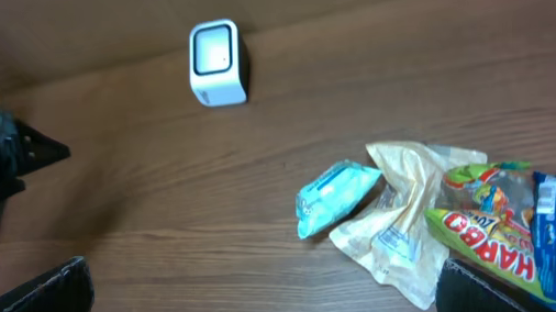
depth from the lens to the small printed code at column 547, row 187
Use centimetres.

39.2 cm.

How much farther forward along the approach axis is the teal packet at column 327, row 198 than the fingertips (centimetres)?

31.5 cm.

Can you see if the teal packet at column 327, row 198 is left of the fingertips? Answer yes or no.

No.

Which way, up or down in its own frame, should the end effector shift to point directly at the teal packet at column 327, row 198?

Down.

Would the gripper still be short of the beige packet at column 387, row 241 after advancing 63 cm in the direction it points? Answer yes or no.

No.

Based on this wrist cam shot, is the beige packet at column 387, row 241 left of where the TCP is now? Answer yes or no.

No.

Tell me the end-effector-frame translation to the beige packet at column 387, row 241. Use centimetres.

Right: 14.3 cm, down: 20.1 cm, forward: 26.0 cm.

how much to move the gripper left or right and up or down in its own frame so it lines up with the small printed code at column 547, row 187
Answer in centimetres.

Right: 31.5 cm, down: 13.3 cm.

